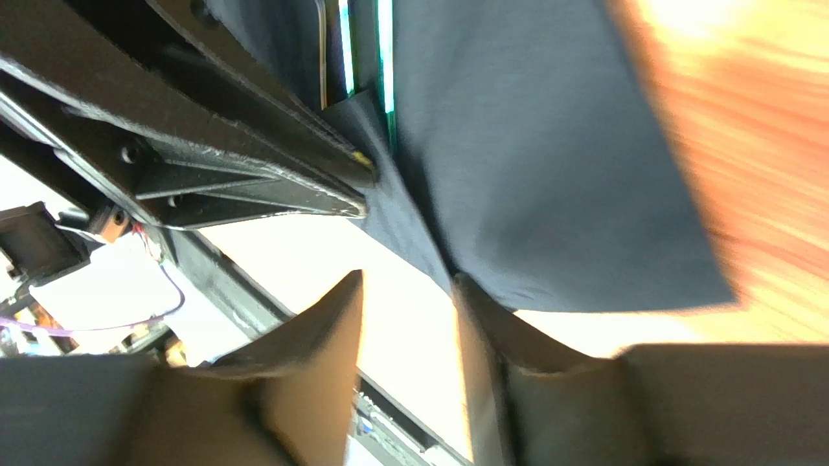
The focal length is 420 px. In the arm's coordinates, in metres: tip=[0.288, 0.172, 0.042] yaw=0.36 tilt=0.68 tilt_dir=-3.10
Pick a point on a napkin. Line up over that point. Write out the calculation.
Napkin: pixel (545, 175)
Going straight down, the gripper lands at: (457, 233)
Gap right in the picture ≈ 0.030 m
Gap up in the picture ≈ 0.039 m
Picture right, in the arm's axes = (cos(yaw), sin(yaw)) = (cos(0.36), sin(0.36)) = (0.936, 0.352)
Picture up, in the arm's axes = (-sin(yaw), cos(yaw)) = (-0.352, 0.936)
Move = gap right × picture right + gap up × picture up = 0.030 × (0.936, 0.352) + 0.039 × (-0.352, 0.936) = (0.014, 0.047) m
New position = tip + move = (0.288, 0.172) + (0.014, 0.047) = (0.302, 0.219) m
Distance to move = √(0.014² + 0.047²) = 0.049 m
Lined up to begin with (within 0.02 m)? 0.049 ≥ 0.02, so no
